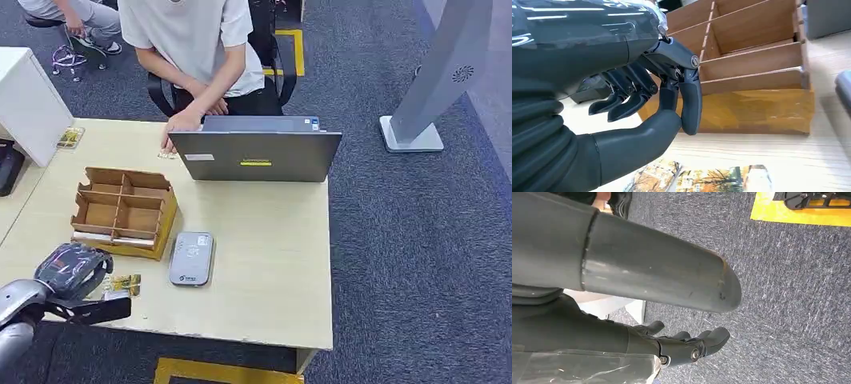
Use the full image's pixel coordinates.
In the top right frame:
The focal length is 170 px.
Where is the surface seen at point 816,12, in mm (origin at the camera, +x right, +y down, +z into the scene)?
(214, -137, 275)

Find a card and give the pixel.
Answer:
(704, 181)

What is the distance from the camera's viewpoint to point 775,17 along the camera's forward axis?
0.651ft

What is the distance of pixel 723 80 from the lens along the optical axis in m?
0.163

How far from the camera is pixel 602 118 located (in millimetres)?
382

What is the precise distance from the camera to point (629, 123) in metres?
0.313

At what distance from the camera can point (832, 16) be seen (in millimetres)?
274

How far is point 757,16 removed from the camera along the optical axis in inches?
8.06

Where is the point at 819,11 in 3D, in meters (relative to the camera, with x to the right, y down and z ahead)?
(0.218, -0.138, 0.274)

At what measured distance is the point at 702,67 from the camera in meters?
0.194

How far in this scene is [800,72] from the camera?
5.20 inches
